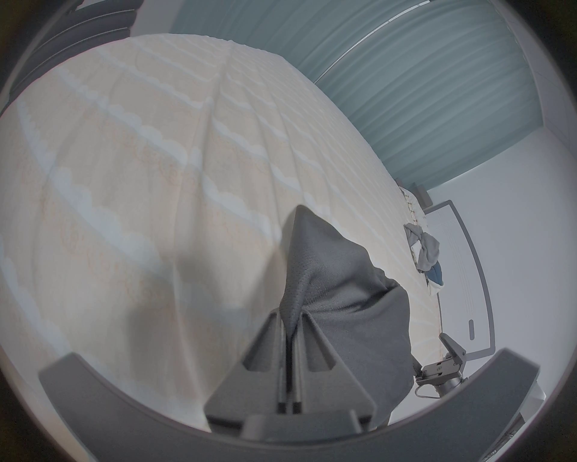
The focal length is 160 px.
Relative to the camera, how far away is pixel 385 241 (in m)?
0.344

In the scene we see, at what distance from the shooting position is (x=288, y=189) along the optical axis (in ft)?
0.548

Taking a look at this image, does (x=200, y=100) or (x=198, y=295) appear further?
(x=200, y=100)

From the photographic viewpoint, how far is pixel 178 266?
0.253 feet

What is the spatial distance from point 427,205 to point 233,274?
2.022 meters

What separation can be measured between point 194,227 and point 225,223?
0.022 metres

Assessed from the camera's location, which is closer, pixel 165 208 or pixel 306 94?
pixel 165 208

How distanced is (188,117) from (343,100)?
4.742ft

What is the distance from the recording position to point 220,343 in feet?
0.247

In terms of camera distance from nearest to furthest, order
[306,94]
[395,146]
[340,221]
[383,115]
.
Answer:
[340,221] < [306,94] < [383,115] < [395,146]

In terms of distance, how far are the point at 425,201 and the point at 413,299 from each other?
158.8 cm

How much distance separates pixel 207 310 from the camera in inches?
3.09

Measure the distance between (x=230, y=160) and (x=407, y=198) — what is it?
5.193 ft

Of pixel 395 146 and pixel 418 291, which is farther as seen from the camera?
pixel 395 146

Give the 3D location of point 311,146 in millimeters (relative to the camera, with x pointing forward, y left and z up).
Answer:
(257, -43, 150)

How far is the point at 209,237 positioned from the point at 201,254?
0.040 ft

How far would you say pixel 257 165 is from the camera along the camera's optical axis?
0.149m

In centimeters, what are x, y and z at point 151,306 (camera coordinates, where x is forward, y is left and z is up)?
(6.0, 7.1, -3.9)

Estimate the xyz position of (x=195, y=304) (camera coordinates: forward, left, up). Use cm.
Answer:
(7.6, 5.2, -4.2)

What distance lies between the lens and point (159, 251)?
73 mm

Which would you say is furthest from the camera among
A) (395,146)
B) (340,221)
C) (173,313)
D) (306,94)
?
(395,146)

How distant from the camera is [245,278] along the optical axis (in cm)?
10.2

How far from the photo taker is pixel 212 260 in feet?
0.300
